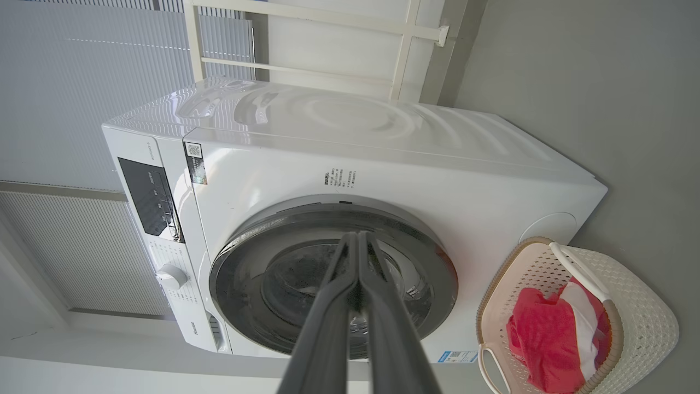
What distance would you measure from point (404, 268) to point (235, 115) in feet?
1.436

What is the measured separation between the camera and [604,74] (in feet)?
1.660

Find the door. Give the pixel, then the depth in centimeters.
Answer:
(299, 281), 53.7 centimeters

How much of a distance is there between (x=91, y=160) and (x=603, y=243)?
1938 mm

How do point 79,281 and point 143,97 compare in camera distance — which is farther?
point 79,281

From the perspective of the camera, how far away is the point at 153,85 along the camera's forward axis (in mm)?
1109

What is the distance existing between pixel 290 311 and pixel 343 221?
0.298 metres

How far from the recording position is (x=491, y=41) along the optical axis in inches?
37.50

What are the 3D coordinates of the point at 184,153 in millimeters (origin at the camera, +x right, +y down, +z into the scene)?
(-249, -99, 406)

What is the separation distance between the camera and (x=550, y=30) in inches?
26.04

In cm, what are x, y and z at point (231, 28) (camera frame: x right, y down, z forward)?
(-43.3, -71.0, 98.2)

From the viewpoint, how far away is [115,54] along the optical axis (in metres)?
1.037

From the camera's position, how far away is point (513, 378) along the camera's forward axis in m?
0.520

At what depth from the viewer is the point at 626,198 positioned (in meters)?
0.447

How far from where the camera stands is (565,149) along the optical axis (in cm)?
59.0

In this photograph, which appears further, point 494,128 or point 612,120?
point 494,128

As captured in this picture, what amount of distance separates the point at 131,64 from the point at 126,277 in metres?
1.287

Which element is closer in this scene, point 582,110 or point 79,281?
point 582,110
